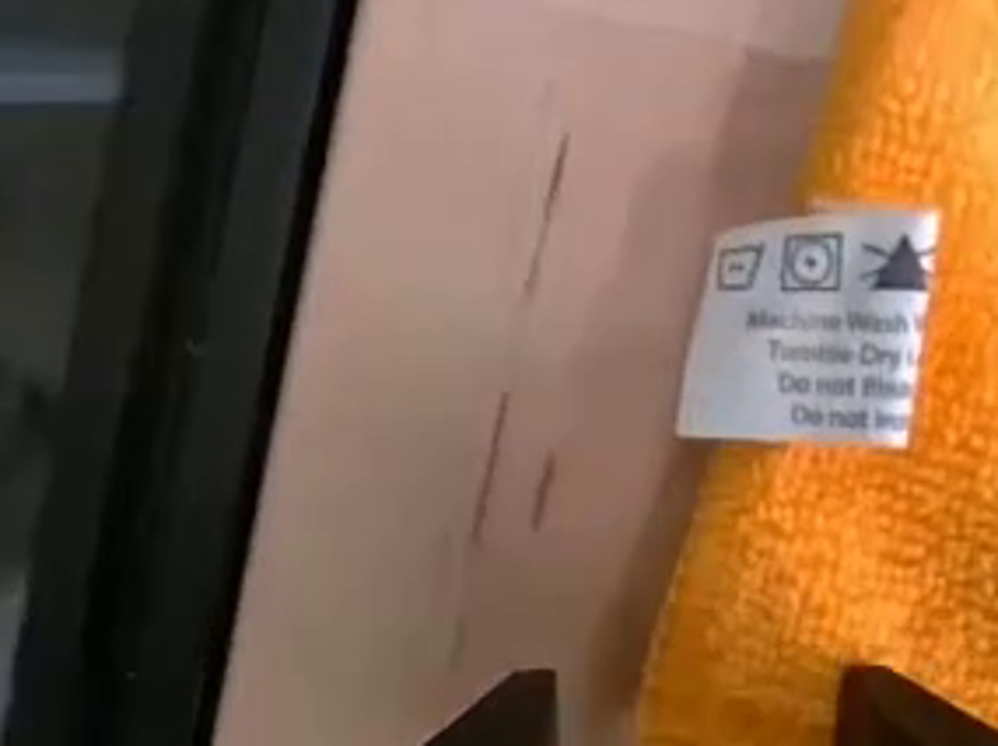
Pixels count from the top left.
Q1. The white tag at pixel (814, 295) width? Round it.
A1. 2 cm

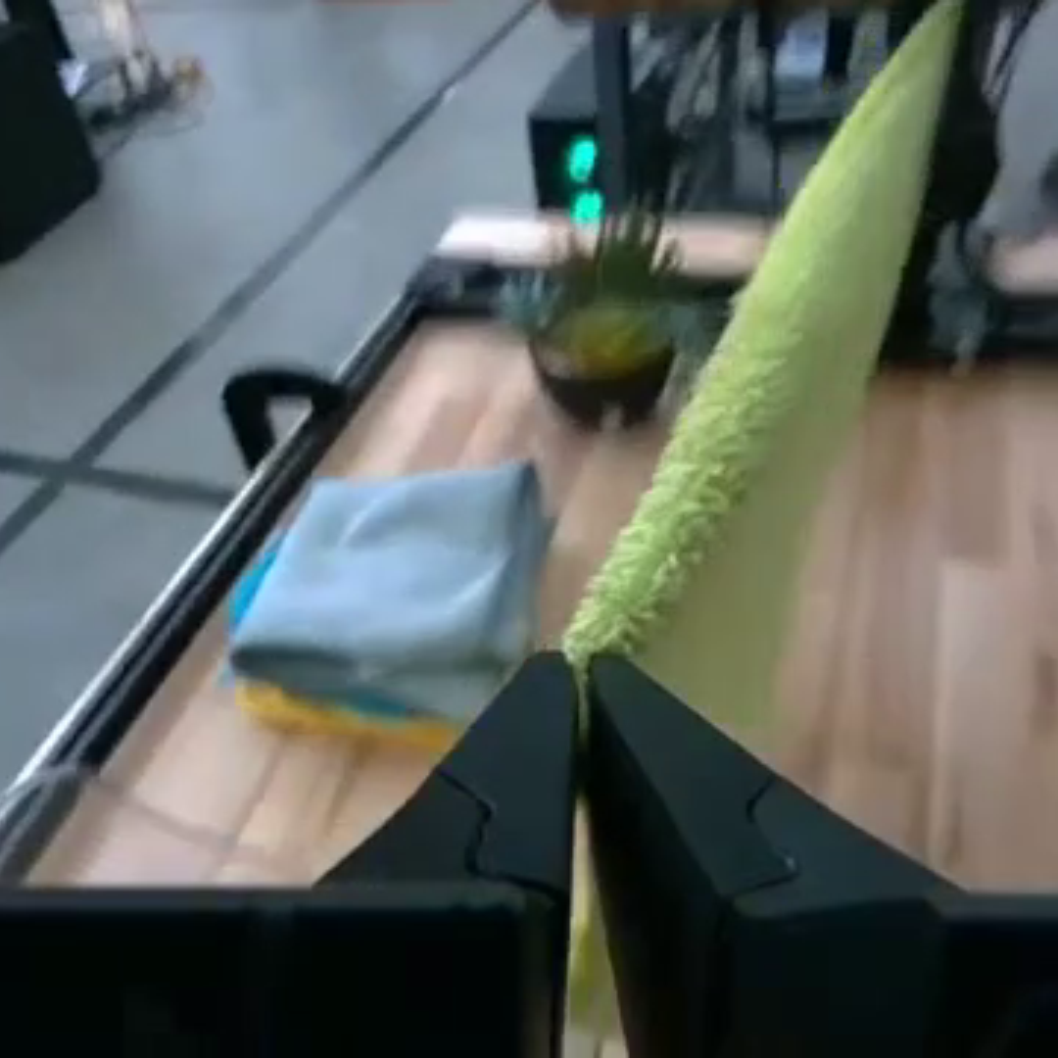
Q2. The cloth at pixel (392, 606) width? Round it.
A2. 15 cm

